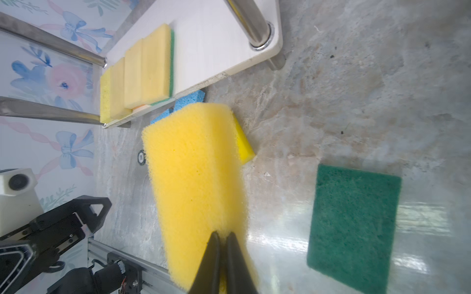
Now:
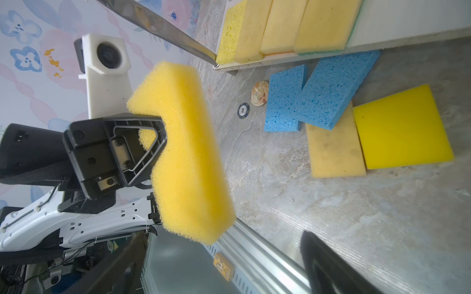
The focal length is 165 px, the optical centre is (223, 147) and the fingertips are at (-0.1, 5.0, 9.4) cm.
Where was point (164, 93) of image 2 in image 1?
out of view
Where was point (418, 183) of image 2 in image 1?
[248, 177]
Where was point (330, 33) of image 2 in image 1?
[156, 88]
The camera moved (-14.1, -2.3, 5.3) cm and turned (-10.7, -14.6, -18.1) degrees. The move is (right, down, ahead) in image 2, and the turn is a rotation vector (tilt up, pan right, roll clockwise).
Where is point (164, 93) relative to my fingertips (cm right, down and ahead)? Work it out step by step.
In image 1: out of view, so can't triangulate
Depth ≈ 11.3 cm
Right of the camera ≈ -4.0 cm
Down from the camera ≈ -3.4 cm
From the fingertips = (right, down, depth) - fingertips = (-4.0, -3.4, 11.3) - (-0.1, 5.0, 9.4) = (-3.9, -8.4, 1.9) cm
Would closing now pinch that exact spot? no
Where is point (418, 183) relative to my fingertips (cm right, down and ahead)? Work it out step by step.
In image 1: (248, 177)
Lens distortion: small
Without the rotation = (248, 177) rotated by (10.7, 14.6, 18.1) degrees = (286, 161)
Shift in x = 286 - 418 = -132 px
Pixels from centre = 286 - 223 = 63 px
Depth = (focal length × move right - pixels from centre × move ahead) / shift = (165 × (-14.1) - 63 × 5.3) / (-132) = (-2326.5 - 333.9) / (-132) = -2660.4 / (-132) = 20.2 cm
Right of the camera ≈ 24.1 cm
Down from the camera ≈ 4.1 cm
From the fingertips = (right, down, depth) - fingertips = (24.1, 4.1, 20.2) - (-0.1, 5.0, 9.4) = (24.2, -0.9, 10.8) cm
Would closing now pinch that exact spot? no
